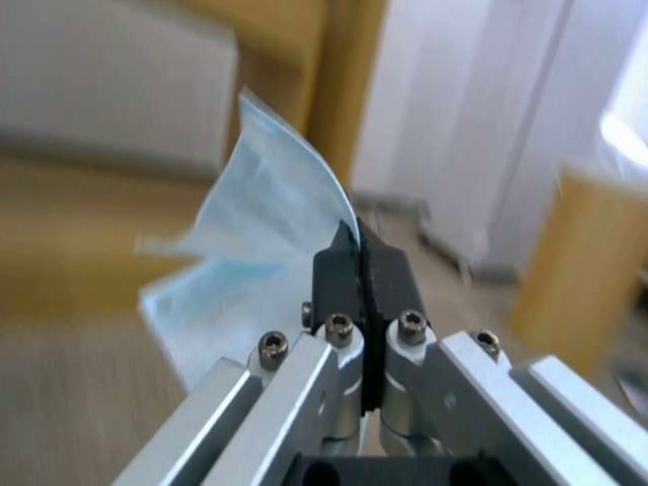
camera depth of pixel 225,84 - 1089 millimeters.
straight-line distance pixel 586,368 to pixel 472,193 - 571 millimeters.
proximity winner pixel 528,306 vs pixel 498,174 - Pixel 528,306.
